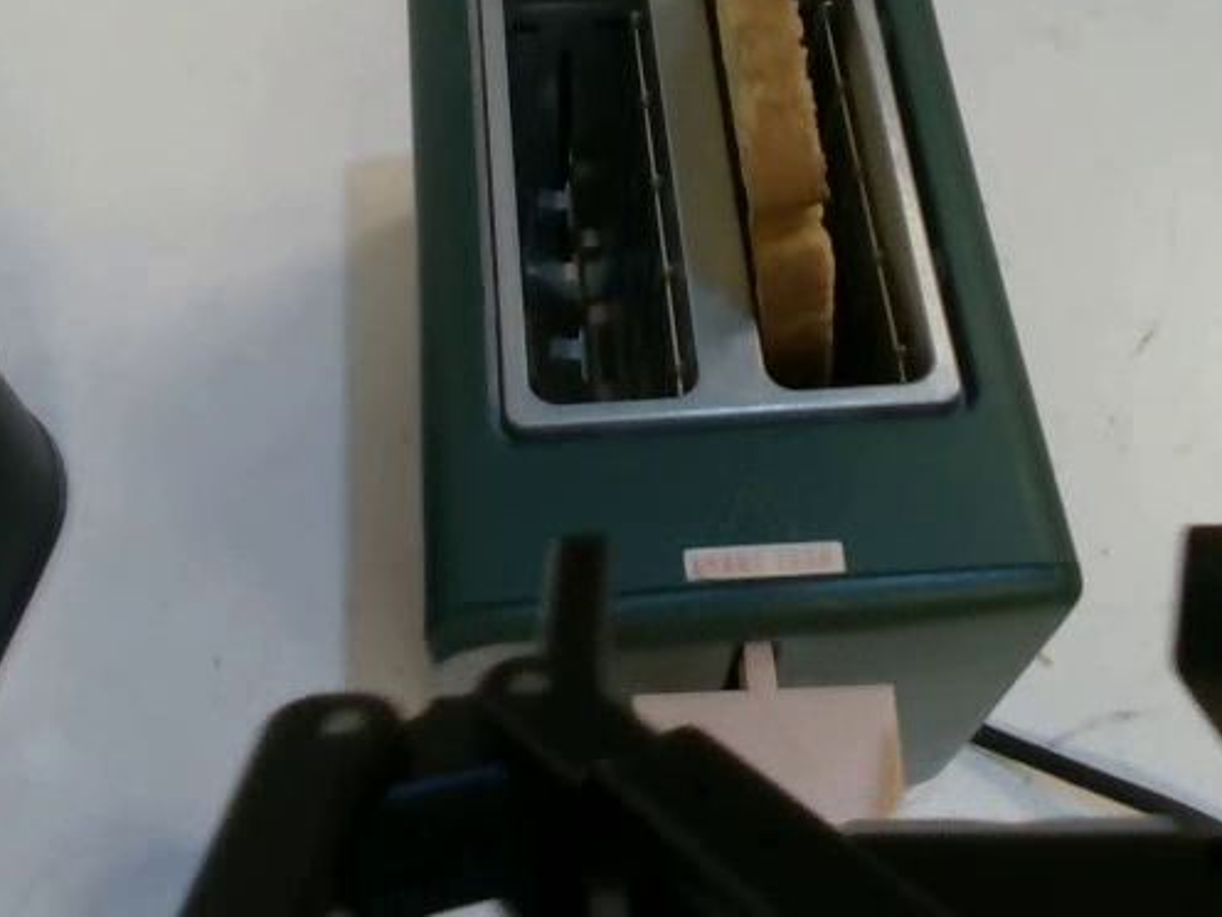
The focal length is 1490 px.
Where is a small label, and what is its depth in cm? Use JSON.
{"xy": [760, 560], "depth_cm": 27.7}
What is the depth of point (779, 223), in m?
0.289
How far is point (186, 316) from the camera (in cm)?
48.4
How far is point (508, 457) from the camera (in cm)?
28.6
